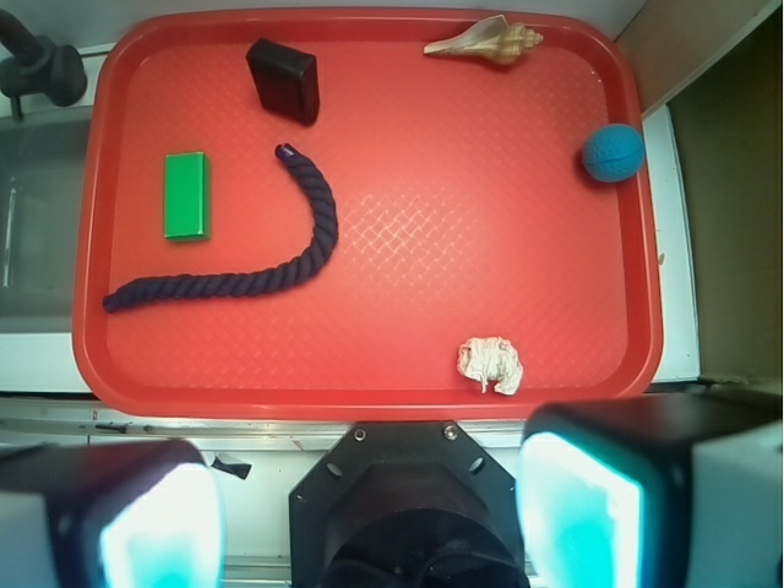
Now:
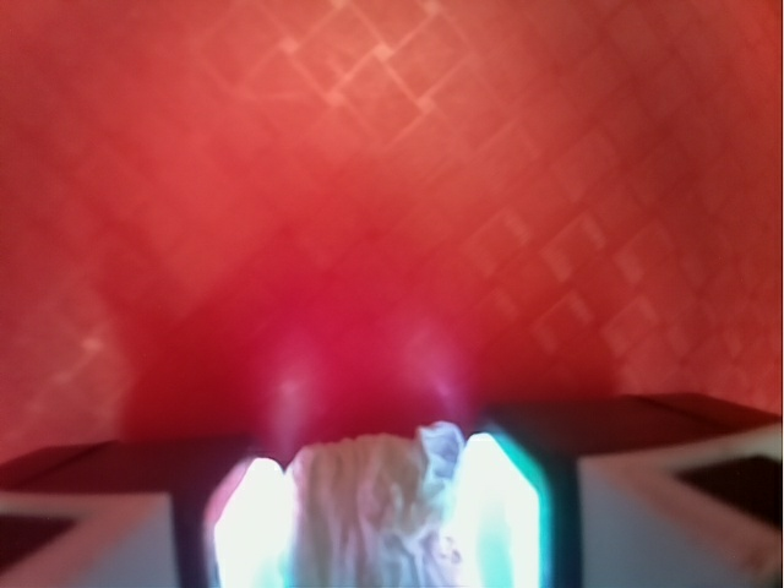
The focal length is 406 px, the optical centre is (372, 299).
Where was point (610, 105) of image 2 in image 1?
[530, 279]
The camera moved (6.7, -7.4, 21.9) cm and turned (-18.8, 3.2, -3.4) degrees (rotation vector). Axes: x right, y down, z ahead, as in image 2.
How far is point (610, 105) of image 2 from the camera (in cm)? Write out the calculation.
Same point in image 1: (530, 279)
Lens distortion: too large to triangulate
Estimated depth ≈ 5.4 cm
